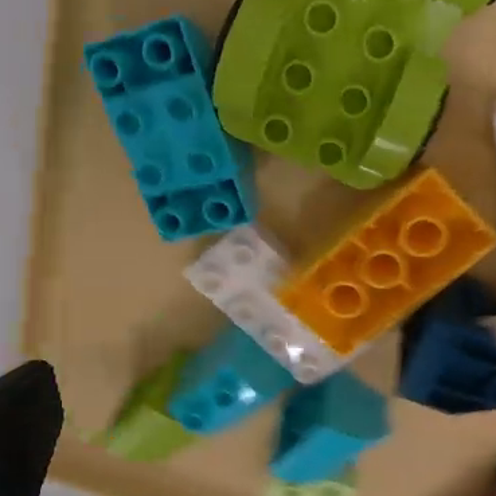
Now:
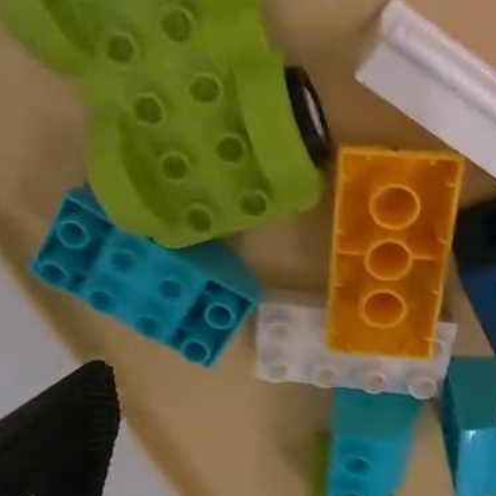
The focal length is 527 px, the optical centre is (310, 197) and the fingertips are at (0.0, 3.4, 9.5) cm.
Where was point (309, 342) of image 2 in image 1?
[253, 279]
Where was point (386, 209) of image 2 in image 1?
[415, 233]
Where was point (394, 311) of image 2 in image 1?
[348, 306]
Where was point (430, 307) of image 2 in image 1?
[377, 323]
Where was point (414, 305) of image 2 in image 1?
[365, 313]
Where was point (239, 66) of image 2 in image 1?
[419, 49]
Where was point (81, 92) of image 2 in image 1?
out of view
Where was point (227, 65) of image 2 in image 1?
[412, 41]
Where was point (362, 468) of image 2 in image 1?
[224, 403]
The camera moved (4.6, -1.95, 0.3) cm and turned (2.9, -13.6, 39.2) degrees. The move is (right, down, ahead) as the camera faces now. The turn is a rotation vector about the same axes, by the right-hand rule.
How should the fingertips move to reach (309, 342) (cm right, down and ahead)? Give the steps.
In image 1: (253, 279)
Lens distortion: small
With the camera's turn undone = (253, 279) rotated by (-2.9, 13.6, -39.2) degrees = (445, 282)
Shift in x = 445 − 309 = 136 px
Pixels from centre = 445 − 310 = 135 px
Depth = (focal length × move right − pixels from centre × move ahead) / shift = (527 × 4.6 − 135 × 0.3) / 136 = (2424.2 − 40.5) / 136 = 2383.7 / 136 = 17.5 cm
Right of the camera = (x − centre x) × depth / focal length = (309 − 310) × 17.5 / 527 = 0.0 cm
Down from the camera = (y − centre y) × depth / focal length = (342 − 197) × 17.5 / 527 = 4.8 cm
Offset = (right, down, depth) − fingertips = (0.0, 4.8, 17.5) − (0.0, 3.4, 9.5) = (0.0, 1.4, 8.0) cm
Would closing now pinch that exact spot? no
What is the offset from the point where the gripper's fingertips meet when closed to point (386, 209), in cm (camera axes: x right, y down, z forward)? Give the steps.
In image 1: (415, 233)
Lens distortion: small
With the camera's turn undone = (415, 233) rotated by (-2.9, 13.6, -39.2) degrees = (553, 137)
Shift in x = 553 − 386 = 167 px
Pixels from centre = 553 − 310 = 243 px
Depth = (focal length × move right − pixels from centre × move ahead) / shift = (527 × 4.6 − 243 × 0.3) / 167 = (2424.2 − 72.9) / 167 = 2351.3 / 167 = 14.1 cm
Right of the camera = (x − centre x) × depth / focal length = (386 − 310) × 14.1 / 527 = 2.0 cm
Down from the camera = (y − centre y) × depth / focal length = (209 − 197) × 14.1 / 527 = 0.3 cm
Offset = (right, down, depth) − fingertips = (2.0, 0.3, 14.1) − (0.0, 3.4, 9.5) = (2.0, -3.1, 4.6) cm
Would closing now pinch that exact spot? no
